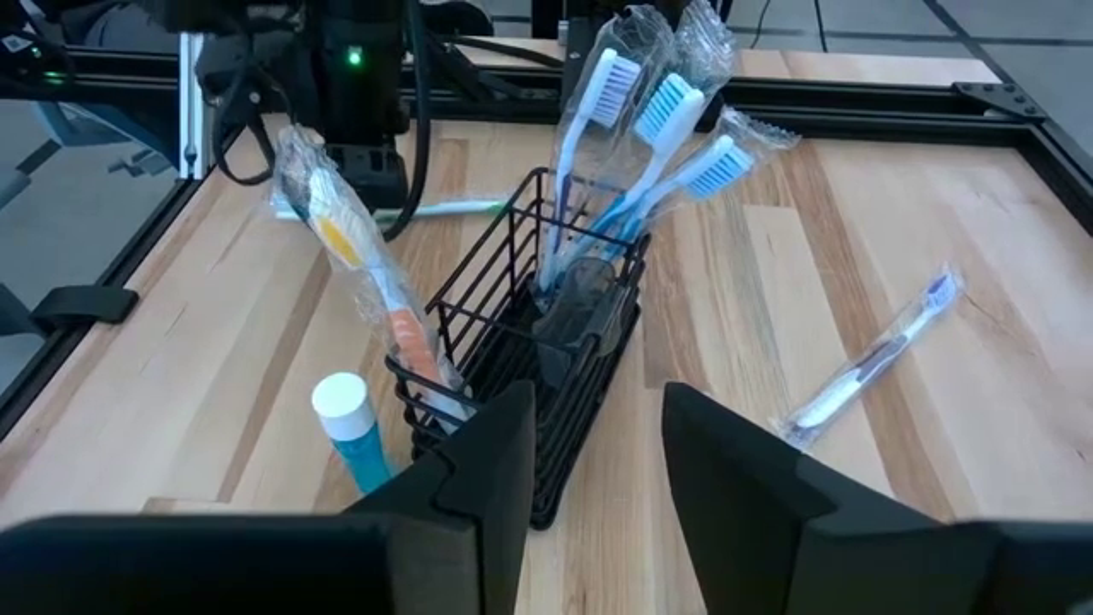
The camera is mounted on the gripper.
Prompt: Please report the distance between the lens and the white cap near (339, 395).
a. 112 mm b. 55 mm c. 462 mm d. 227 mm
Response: d

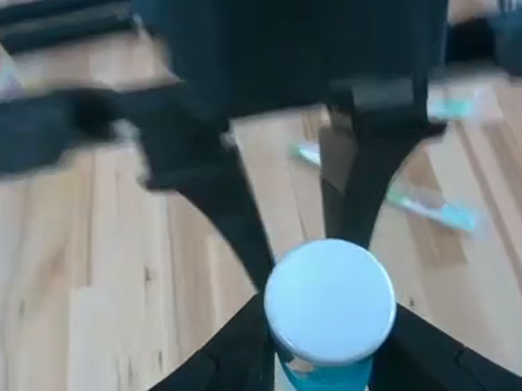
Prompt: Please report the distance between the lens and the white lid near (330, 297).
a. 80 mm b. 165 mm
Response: a

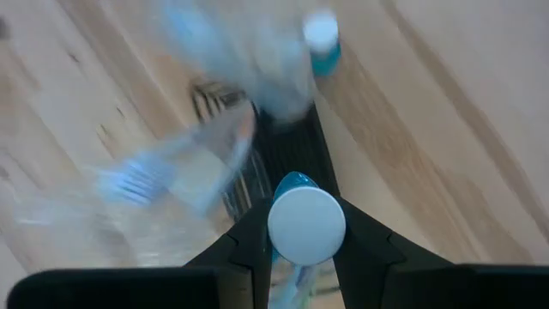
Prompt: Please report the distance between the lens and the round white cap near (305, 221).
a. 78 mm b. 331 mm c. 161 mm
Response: a

